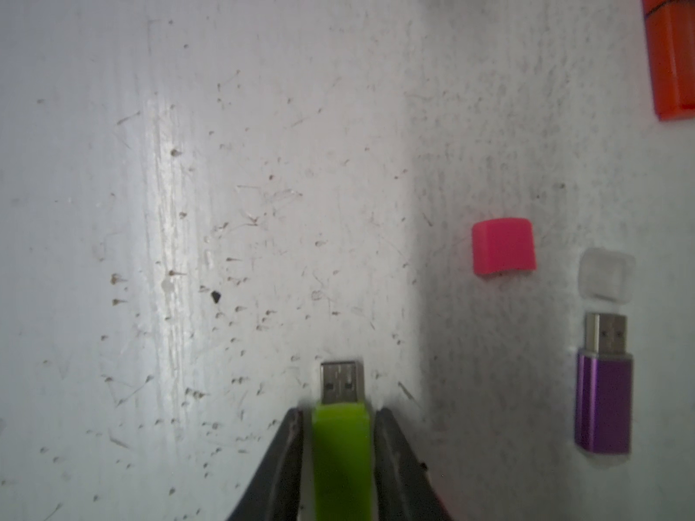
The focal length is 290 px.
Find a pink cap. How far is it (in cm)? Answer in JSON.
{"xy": [504, 247], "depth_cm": 9.7}
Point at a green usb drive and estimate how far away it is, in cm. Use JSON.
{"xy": [342, 450], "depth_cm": 9.1}
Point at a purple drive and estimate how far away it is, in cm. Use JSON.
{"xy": [603, 401], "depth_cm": 10.0}
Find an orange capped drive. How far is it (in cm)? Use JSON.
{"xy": [679, 59], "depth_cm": 10.6}
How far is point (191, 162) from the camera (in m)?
0.095
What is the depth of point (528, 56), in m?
0.107
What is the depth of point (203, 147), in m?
0.096
